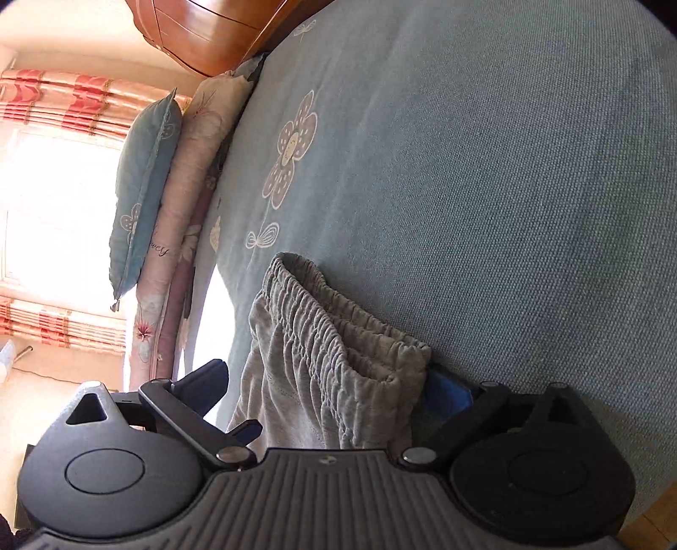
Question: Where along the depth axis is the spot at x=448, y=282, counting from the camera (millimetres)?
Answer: Its depth is about 138 mm.

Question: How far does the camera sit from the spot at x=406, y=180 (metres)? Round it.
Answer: Estimated at 0.17 m.

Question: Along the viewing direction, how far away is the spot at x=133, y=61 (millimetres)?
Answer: The camera is 1510 mm from the spot at x=133, y=61.

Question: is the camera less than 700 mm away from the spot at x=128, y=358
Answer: No.

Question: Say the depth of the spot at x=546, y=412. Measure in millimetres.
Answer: The depth is 66 mm.

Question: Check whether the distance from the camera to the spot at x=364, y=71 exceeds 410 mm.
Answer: No.

